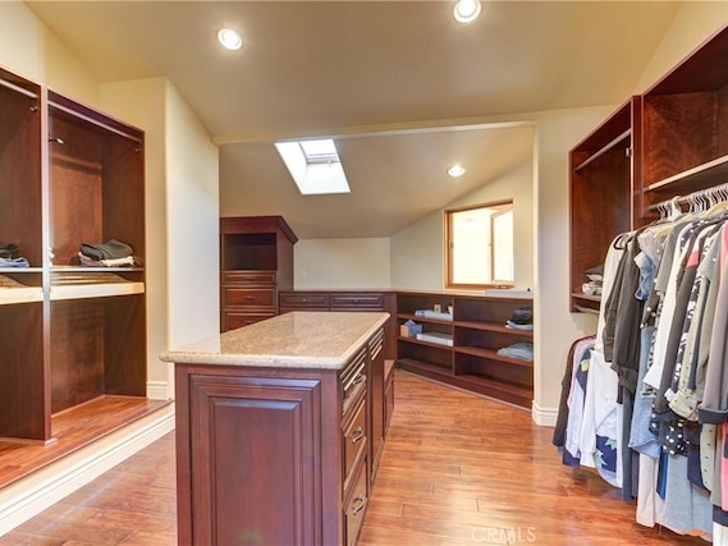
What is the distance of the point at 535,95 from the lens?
8.54 feet

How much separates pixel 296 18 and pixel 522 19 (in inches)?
51.7

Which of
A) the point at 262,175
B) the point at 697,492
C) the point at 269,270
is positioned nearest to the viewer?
the point at 697,492

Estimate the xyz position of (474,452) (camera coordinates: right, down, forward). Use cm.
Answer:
(70, 114, 237)

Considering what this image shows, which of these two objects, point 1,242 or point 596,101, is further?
point 596,101

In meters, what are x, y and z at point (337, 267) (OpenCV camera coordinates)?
(-0.37, -0.07, 5.08)

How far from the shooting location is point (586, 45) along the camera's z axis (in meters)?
2.25

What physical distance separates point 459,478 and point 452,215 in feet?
9.56

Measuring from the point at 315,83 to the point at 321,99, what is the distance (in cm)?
14

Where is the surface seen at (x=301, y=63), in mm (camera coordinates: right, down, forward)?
(-422, -1412, 2492)

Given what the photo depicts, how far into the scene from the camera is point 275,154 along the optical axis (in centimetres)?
354

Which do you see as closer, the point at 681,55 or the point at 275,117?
the point at 681,55

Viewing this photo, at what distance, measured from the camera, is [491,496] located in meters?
1.90

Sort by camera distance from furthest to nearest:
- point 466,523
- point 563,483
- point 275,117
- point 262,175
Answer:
1. point 262,175
2. point 275,117
3. point 563,483
4. point 466,523

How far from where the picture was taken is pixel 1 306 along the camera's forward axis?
2085 mm

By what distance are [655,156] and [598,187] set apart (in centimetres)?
83

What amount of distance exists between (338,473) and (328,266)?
399cm

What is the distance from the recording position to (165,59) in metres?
2.53

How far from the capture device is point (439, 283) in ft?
14.2

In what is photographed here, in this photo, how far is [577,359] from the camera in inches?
81.1

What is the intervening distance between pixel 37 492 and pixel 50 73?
248 cm

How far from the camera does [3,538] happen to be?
160 cm
